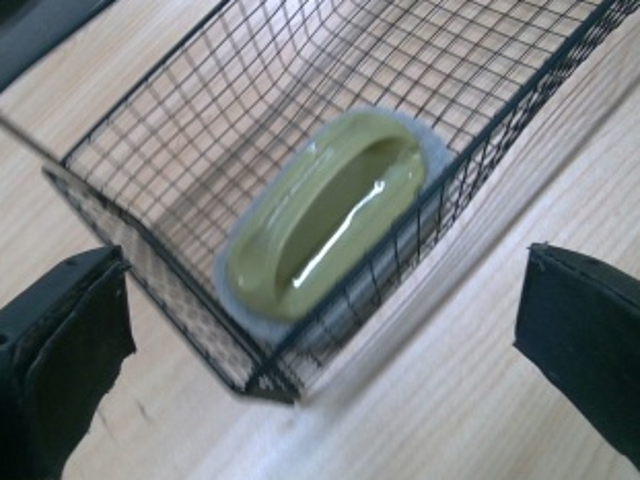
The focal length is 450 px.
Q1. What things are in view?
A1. A black wire basket, an olive-green scrubber, a light wooden surface and dark gripper fingers.

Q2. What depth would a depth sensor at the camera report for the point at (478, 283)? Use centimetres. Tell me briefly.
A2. Maybe 22.2cm.

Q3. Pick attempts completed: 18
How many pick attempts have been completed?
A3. 18 pick attempts

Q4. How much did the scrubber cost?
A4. I can't tell its price from the photo.

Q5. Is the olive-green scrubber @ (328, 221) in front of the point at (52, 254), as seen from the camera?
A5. yep

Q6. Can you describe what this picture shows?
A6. An olive-green scrubber with a grey base lies in a black wire basket on a light wood-grain surface, with dark gripper fingers at both sides of the view.

